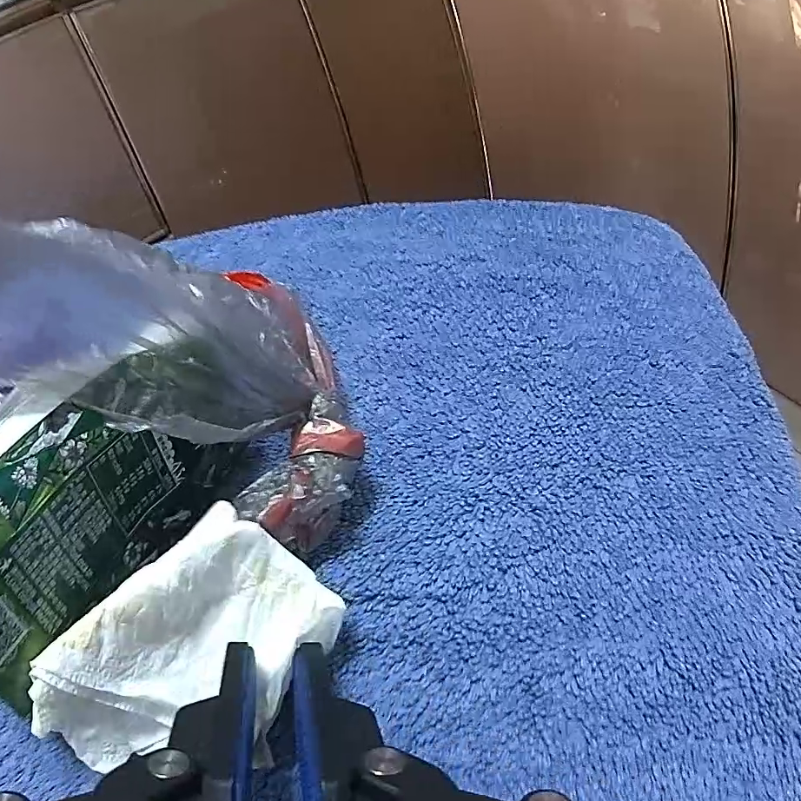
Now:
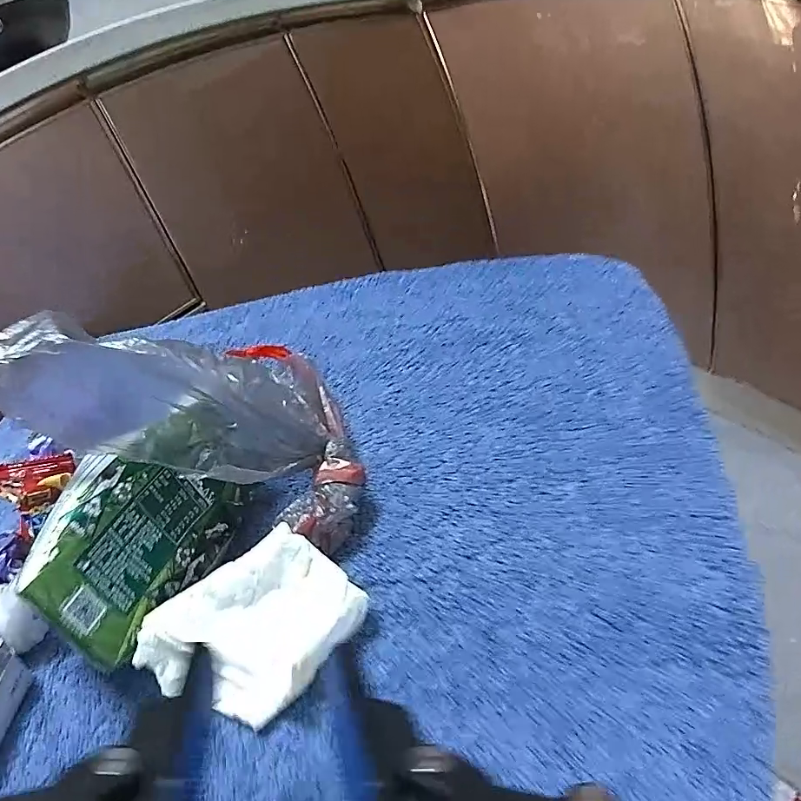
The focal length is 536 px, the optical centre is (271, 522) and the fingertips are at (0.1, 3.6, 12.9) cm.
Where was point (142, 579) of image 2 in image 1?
[78, 586]
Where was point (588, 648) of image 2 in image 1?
[659, 713]
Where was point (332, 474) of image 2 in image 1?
[319, 441]
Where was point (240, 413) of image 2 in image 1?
[202, 341]
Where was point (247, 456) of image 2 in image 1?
[207, 405]
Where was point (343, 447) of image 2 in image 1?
[335, 404]
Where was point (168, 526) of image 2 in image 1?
[121, 509]
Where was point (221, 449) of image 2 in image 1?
[169, 391]
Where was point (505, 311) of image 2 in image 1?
[531, 256]
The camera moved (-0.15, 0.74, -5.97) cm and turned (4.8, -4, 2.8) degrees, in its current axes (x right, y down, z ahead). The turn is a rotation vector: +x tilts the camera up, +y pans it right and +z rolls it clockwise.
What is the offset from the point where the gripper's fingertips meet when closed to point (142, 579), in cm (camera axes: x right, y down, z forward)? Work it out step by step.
Same point in image 1: (78, 586)
Lens distortion: too large to triangulate
Depth by eye: about 19.4 cm
Right of the camera = (x - centre x) * depth / focal length = (142 - 271) * 19.4 / 536 = -4.7 cm
Down from the camera = (y - centre y) * depth / focal length = (579 - 522) * 19.4 / 536 = 2.1 cm
Offset = (right, down, depth) - fingertips = (-4.7, 2.1, 19.4) - (0.1, 3.6, 12.9) = (-4.8, -1.5, 6.5) cm
Would the fingertips close on that exact spot? no
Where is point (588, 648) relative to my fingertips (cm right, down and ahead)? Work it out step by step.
Same point in image 1: (659, 713)
Lens distortion: too large to triangulate
Depth by eye: about 14.3 cm
Right of the camera: about 9.9 cm
Down from the camera: about 3.9 cm
Offset = (right, down, depth) - fingertips = (9.9, 3.9, 14.3) - (0.1, 3.6, 12.9) = (9.8, 0.3, 1.4) cm
Would the fingertips close on that exact spot? no
